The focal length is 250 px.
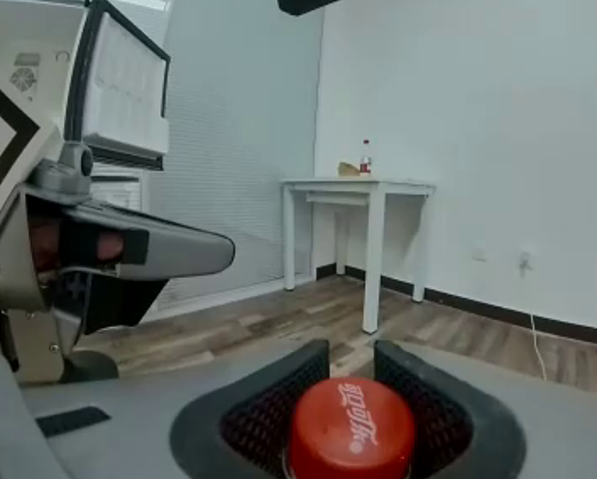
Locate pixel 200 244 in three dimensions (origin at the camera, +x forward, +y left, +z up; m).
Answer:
(0.164, 0.063, -0.004)

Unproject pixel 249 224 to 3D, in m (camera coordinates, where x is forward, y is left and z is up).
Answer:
(1.617, 0.307, 0.093)

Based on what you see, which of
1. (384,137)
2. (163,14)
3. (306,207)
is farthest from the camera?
(306,207)

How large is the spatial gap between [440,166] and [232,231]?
1.29 meters

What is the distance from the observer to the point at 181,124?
1267 millimetres

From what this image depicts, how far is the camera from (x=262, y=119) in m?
1.52

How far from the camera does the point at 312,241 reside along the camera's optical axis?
1.92 meters

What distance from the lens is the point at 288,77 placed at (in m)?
1.55

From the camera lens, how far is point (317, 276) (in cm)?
197.3

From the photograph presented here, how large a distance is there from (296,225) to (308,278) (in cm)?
41.6

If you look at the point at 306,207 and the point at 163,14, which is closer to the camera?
the point at 163,14

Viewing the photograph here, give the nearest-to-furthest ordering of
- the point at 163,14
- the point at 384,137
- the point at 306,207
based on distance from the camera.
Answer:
1. the point at 163,14
2. the point at 384,137
3. the point at 306,207

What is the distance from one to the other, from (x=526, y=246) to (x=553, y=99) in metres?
0.76

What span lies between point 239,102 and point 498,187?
5.026 ft

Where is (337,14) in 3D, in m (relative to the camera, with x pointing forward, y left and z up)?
(1.582, -0.229, 1.768)

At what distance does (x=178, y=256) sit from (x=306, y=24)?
2.06m

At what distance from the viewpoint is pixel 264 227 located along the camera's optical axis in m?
1.68

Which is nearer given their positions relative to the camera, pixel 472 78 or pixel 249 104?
pixel 472 78

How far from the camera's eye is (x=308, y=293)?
5.601 feet

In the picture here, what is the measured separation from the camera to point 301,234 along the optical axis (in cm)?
184.8

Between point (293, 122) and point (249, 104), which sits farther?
point (293, 122)

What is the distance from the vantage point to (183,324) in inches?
50.95

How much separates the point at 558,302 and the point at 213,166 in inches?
77.35
